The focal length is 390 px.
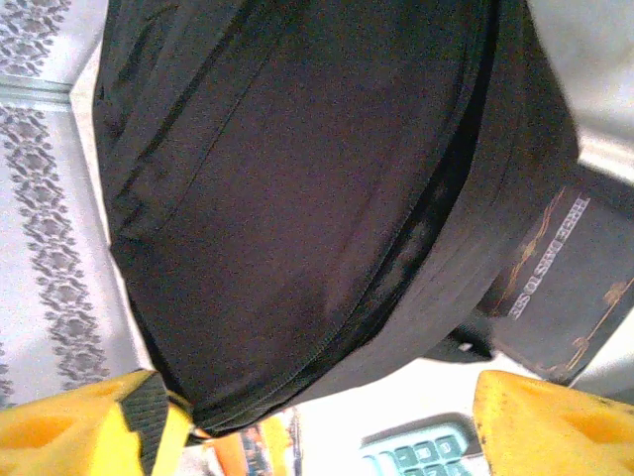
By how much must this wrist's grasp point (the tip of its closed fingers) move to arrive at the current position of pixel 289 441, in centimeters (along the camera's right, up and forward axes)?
(-3.0, -17.6, 31.8)

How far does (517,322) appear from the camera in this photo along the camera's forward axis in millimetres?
246

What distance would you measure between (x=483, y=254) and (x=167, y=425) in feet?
0.48

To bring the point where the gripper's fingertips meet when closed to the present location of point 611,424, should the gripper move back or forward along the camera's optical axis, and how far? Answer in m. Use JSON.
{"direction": "back", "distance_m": 0.024}

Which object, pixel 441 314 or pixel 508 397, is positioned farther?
pixel 441 314

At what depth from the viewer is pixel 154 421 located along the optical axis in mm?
88

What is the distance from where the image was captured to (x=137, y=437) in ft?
0.27

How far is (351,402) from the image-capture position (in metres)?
0.36

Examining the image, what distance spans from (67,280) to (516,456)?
30.02 inches

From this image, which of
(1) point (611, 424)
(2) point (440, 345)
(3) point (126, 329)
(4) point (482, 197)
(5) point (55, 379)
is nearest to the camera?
(1) point (611, 424)

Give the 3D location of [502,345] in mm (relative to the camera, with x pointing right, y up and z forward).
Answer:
(122, -68, 255)

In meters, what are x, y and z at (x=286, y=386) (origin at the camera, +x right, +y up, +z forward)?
(-0.012, -0.057, 0.153)

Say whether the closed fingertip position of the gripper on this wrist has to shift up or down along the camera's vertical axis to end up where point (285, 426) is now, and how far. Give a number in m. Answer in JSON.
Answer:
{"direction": "down", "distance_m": 0.161}

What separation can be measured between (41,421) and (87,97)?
0.72 metres

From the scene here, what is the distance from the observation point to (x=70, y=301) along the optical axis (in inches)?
26.28

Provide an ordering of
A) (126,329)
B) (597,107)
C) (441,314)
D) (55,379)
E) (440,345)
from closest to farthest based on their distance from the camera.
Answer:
(441,314), (597,107), (440,345), (55,379), (126,329)

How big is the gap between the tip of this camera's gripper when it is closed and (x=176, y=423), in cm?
9.8

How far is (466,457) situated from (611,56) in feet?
0.84

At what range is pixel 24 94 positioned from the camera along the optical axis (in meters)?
0.67

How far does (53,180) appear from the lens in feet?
2.27

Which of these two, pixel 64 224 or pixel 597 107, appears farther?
pixel 64 224

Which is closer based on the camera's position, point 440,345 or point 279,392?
point 279,392

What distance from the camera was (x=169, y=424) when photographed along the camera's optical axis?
0.16 m

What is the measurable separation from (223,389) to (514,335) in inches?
7.31

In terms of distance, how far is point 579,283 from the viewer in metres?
0.22

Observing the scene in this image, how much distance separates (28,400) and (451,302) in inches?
27.43

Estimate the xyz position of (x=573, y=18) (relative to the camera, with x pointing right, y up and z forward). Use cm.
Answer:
(14.0, 12.3, 21.2)
